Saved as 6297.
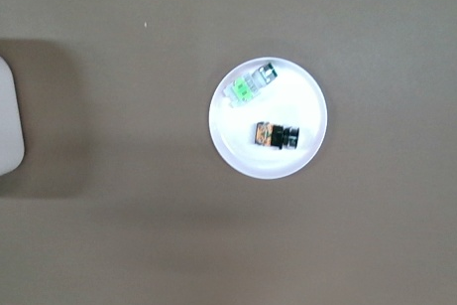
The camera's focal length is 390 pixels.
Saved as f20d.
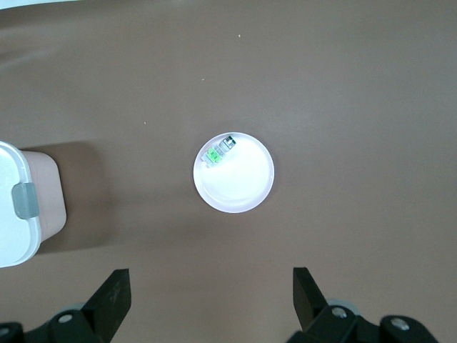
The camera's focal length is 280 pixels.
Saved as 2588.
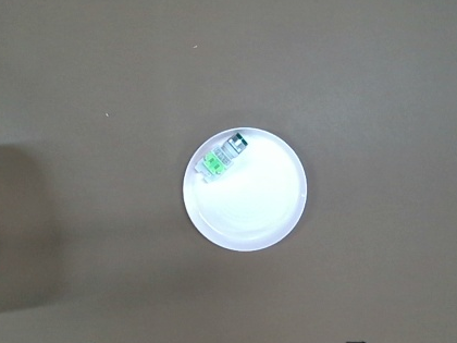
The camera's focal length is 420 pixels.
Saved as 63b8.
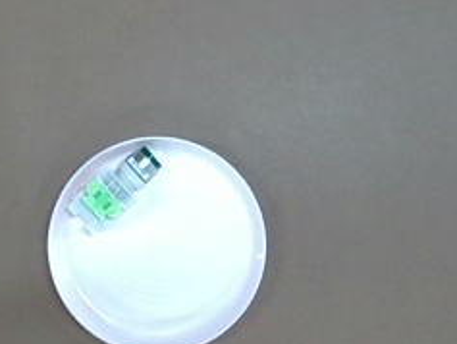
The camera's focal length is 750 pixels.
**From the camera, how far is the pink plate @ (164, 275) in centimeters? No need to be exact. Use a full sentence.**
Looking through the camera, the pink plate @ (164, 275) is about 64 cm away.

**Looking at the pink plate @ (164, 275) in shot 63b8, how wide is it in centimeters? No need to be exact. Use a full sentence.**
In reality, the pink plate @ (164, 275) in shot 63b8 is 18 cm wide.

